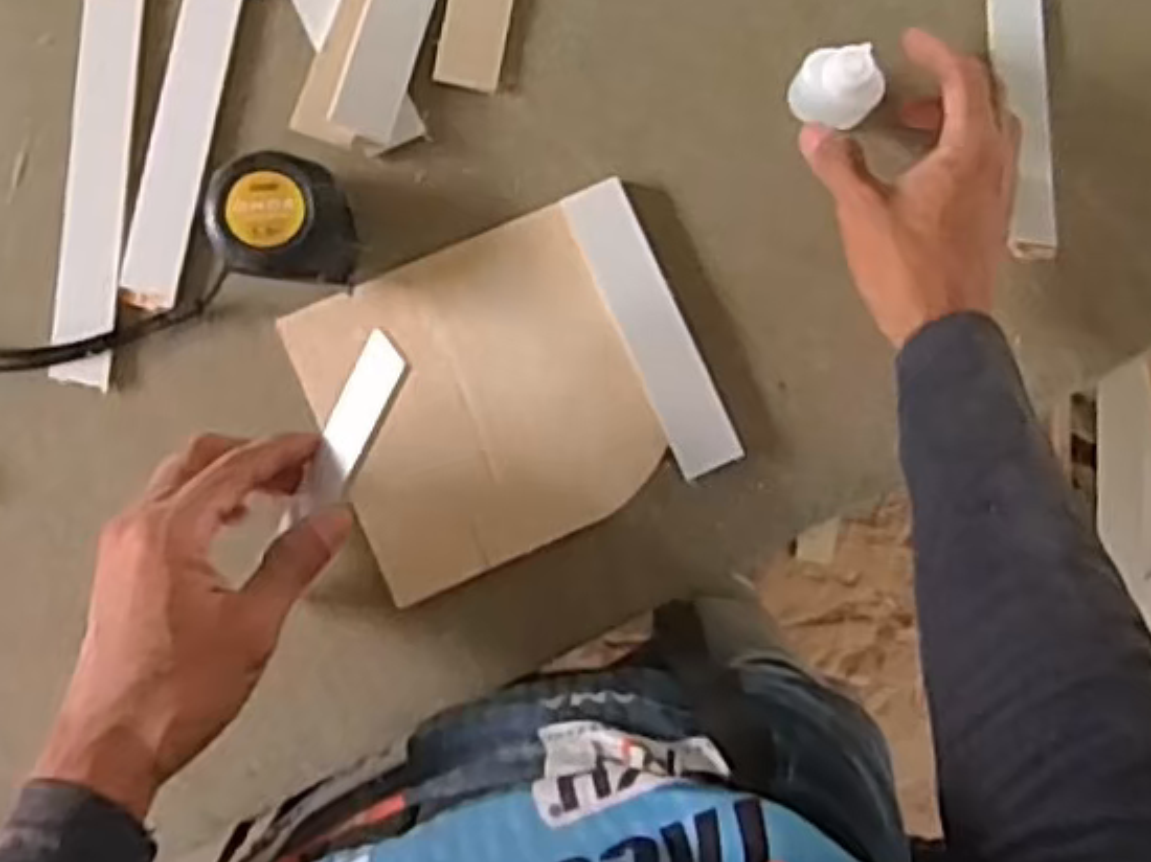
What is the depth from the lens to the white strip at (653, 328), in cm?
60.1
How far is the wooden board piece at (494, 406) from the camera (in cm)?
58.9
